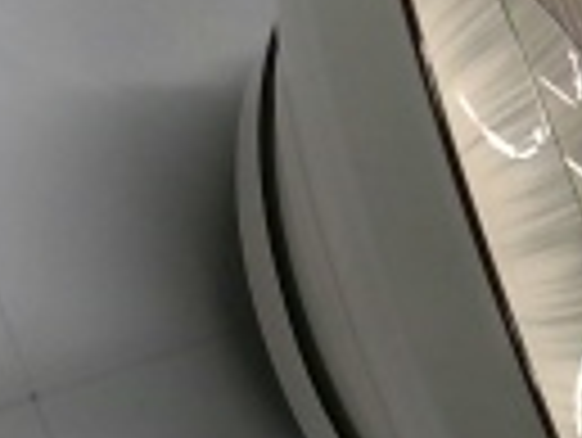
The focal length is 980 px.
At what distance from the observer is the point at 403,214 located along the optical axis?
122 mm

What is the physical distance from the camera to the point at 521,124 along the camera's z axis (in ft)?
0.904

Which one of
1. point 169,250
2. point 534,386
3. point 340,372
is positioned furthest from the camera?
point 169,250

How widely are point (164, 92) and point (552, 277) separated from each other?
0.393 feet

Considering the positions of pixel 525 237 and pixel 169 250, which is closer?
pixel 169 250

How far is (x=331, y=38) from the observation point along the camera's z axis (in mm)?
131

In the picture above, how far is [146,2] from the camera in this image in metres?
0.235

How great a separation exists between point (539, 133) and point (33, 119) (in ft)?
0.475

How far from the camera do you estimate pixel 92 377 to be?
18.3 cm

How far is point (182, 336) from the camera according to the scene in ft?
0.668

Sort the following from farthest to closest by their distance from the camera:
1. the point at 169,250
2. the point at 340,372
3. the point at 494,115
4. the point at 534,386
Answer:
1. the point at 494,115
2. the point at 169,250
3. the point at 340,372
4. the point at 534,386

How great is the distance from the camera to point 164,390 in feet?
0.638

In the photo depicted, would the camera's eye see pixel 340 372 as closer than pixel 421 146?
No

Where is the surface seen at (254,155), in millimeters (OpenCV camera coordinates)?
(-7, -12, 194)

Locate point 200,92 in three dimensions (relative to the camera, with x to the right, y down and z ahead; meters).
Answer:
(-0.022, -0.030, 0.237)

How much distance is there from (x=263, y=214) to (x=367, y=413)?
4.5cm

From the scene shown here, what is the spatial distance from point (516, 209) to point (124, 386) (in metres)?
0.133

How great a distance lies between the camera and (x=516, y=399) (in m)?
0.115

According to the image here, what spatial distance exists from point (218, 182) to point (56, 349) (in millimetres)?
66

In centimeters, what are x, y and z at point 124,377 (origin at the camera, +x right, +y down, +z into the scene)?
(-3.3, 3.1, 18.8)

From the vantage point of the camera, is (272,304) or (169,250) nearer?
(272,304)

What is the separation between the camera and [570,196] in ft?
0.913

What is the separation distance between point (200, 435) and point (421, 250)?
0.093 meters
